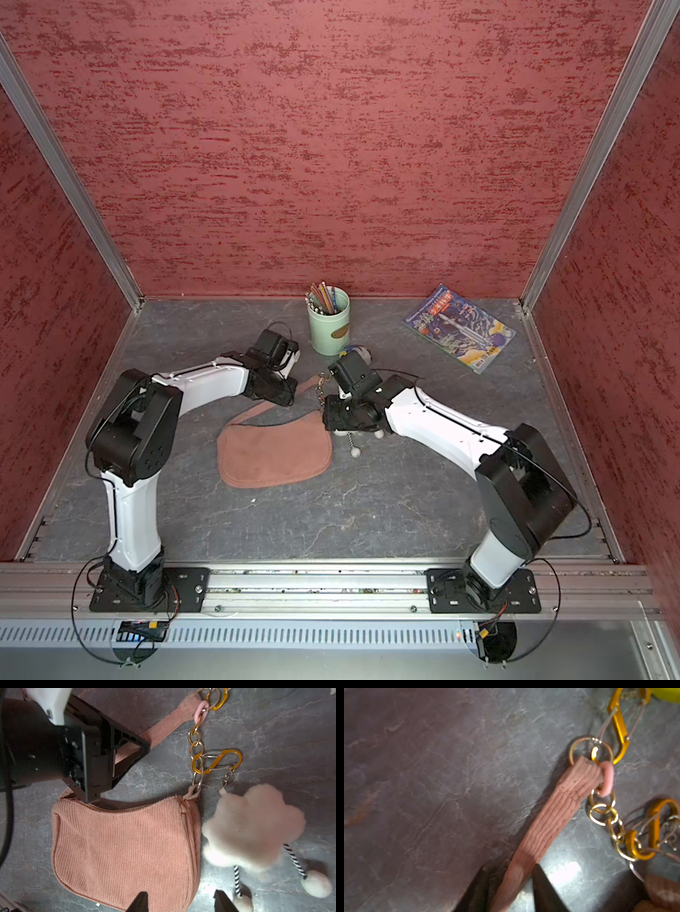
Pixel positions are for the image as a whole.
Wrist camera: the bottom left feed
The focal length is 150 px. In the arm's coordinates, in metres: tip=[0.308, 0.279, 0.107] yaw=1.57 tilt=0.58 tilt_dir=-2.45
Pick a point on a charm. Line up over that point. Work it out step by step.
Charm: pixel (251, 828)
Where the gripper would land: (207, 861)
Offset right in the image: about 0.044 m
Offset up in the image: about 0.040 m
Image right, in the arm's axes = (cos(yaw), sin(yaw)) = (cos(1.57), sin(1.57)) = (0.001, 1.000)
Image up, in the arm's axes = (-sin(yaw), cos(yaw)) = (-1.000, 0.001)
Move = offset right * image right + offset up * image up = 0.044 * (0.001, 1.000) + 0.040 * (-1.000, 0.001) = (-0.040, 0.044) m
Target = tip + move = (0.308, 0.279) + (-0.040, 0.044) = (0.268, 0.323) m
Length of the move = sqrt((-0.040)^2 + 0.044^2) = 0.059 m
Already lined up (within 0.02 m)? 0.059 >= 0.02, so no
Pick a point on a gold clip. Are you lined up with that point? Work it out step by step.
Gold clip: pixel (217, 761)
Where the gripper would land: (207, 861)
Offset right in the image: about 0.009 m
Offset up in the image: about 0.108 m
Image right, in the arm's axes = (cos(yaw), sin(yaw)) = (cos(1.57), sin(1.57)) = (0.001, 1.000)
Image up, in the arm's axes = (-sin(yaw), cos(yaw)) = (-1.000, 0.001)
Move = offset right * image right + offset up * image up = 0.009 * (0.001, 1.000) + 0.108 * (-1.000, 0.001) = (-0.108, 0.009) m
Target = tip + move = (0.308, 0.279) + (-0.108, 0.009) = (0.200, 0.288) m
Length of the move = sqrt((-0.108)^2 + 0.009^2) = 0.108 m
Lined up (within 0.02 m)? 0.108 >= 0.02, so no
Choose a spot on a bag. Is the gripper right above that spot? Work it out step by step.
Bag: pixel (126, 846)
Where the gripper would land: (207, 861)
Offset right in the image: about -0.112 m
Offset up in the image: about 0.009 m
Image right, in the arm's axes = (cos(yaw), sin(yaw)) = (cos(1.57), sin(1.57)) = (0.001, 1.000)
Image up, in the arm's axes = (-sin(yaw), cos(yaw)) = (-1.000, 0.001)
Move = offset right * image right + offset up * image up = -0.112 * (0.001, 1.000) + 0.009 * (-1.000, 0.001) = (-0.009, -0.112) m
Target = tip + move = (0.308, 0.279) + (-0.009, -0.112) = (0.299, 0.167) m
Length of the move = sqrt((-0.009)^2 + (-0.112)^2) = 0.112 m
Lined up (within 0.02 m)? 0.112 >= 0.02, so no
